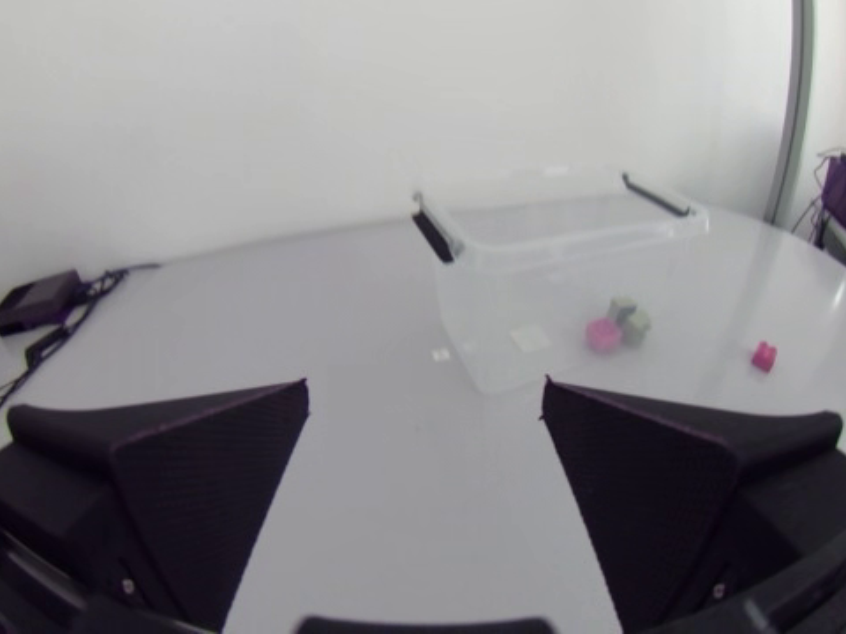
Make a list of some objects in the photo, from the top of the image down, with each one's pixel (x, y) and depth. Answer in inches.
clear plastic storage box: [538, 258], 11.2 in
gray object: [621, 309], 14.9 in
gray object: [638, 323], 16.3 in
pink object: [603, 335], 15.7 in

